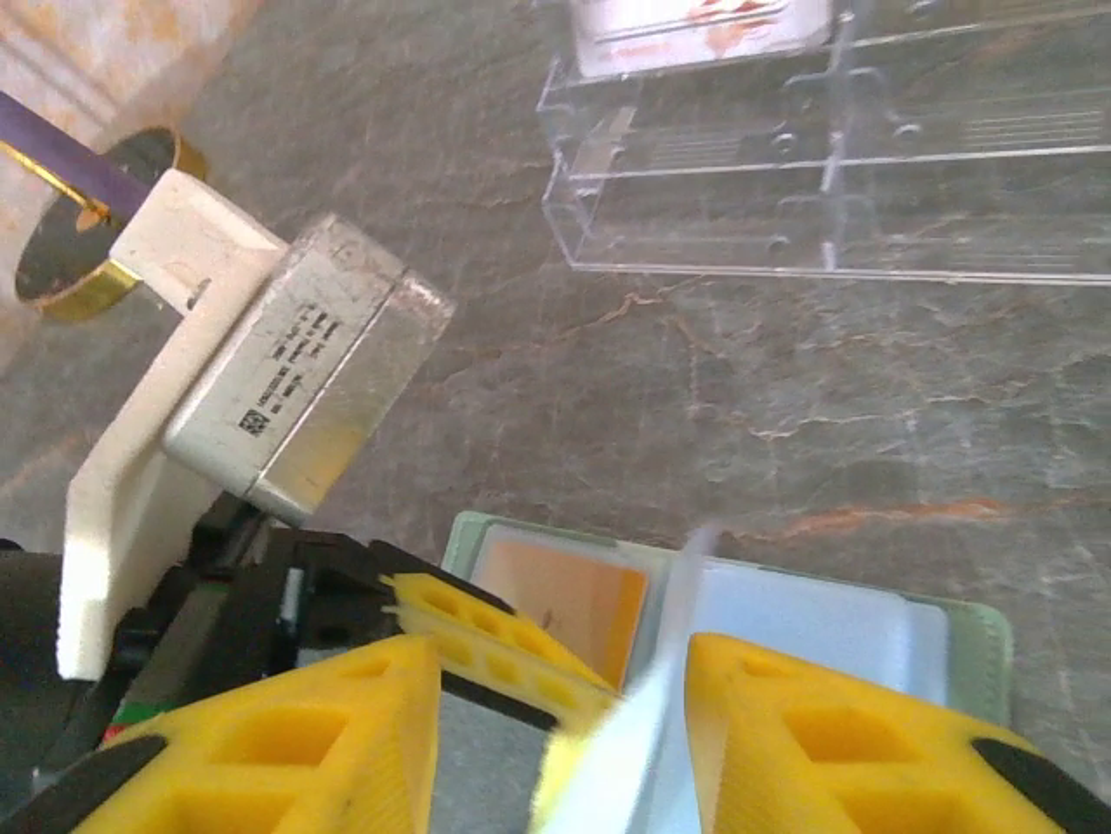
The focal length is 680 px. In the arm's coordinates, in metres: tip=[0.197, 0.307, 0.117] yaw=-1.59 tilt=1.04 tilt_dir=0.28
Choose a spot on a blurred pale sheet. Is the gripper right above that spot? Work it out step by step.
Blurred pale sheet: pixel (651, 695)
Spot straight below the gripper: (744, 726)
Gap right in the picture ≈ -0.021 m
Gap up in the picture ≈ 0.008 m
Picture right, in the arm's axes = (cos(yaw), sin(yaw)) = (cos(-1.59), sin(-1.59)) = (-0.019, -1.000)
Picture up, in the arm's axes = (-sin(yaw), cos(yaw)) = (1.000, -0.019)
Move = gap right × picture right + gap up × picture up = -0.021 × (-0.019, -1.000) + 0.008 × (1.000, -0.019) = (0.008, 0.021) m
Goal = tip + move = (0.197, 0.307) + (0.008, 0.021) = (0.205, 0.328) m
Length of the move = √(0.008² + 0.021²) = 0.022 m
Lined up (within 0.02 m)? 0.022 ≥ 0.02, so no
